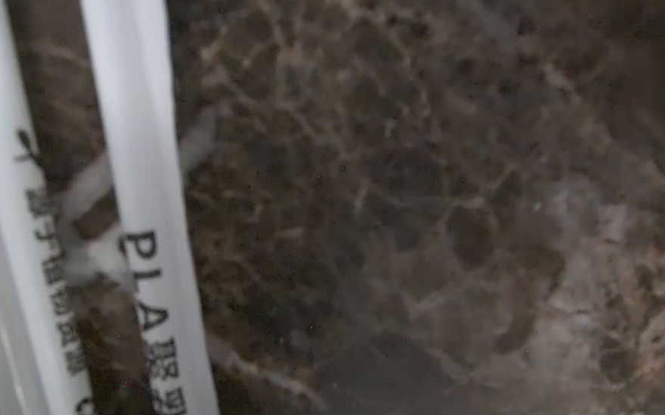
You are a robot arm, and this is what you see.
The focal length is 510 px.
1. Estimate the distance from the camera to pixel x=202, y=341. (Unit: centimetres)
approximately 7.9 centimetres
2. Estimate the distance from the camera to pixel x=440, y=98. (Unit: centimetres)
approximately 9.0 centimetres
3. Estimate the distance from the camera to pixel x=532, y=94. (Unit: centimetres)
approximately 9.5 centimetres
4. Estimate the distance from the camera to pixel x=58, y=48. (Unit: centimetres)
approximately 6.7 centimetres
5. Estimate the distance from the camera to pixel x=184, y=353. (Unit: centimetres)
approximately 7.7 centimetres
6. Estimate the distance from the camera to pixel x=632, y=357. (Unit: centimetres)
approximately 11.1 centimetres
7. How far away does pixel x=499, y=219 sit from the point where this was shot? (Unit: centimetres)
approximately 9.7 centimetres
8. distance pixel x=532, y=94 and pixel x=440, y=98
(Unit: centimetres)
approximately 1.6 centimetres
